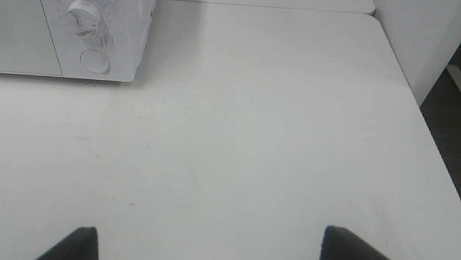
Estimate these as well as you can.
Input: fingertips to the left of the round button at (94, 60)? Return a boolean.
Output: False
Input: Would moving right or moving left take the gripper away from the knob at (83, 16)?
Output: right
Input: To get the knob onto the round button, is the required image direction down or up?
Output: down
